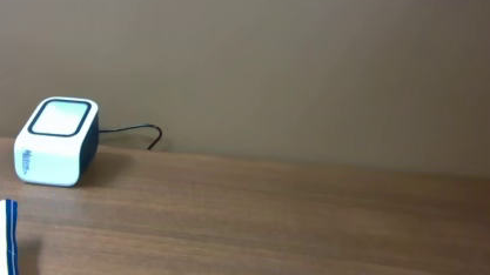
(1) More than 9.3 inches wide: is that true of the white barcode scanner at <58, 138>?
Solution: no
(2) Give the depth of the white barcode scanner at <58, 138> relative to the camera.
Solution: 50.0 centimetres or so.
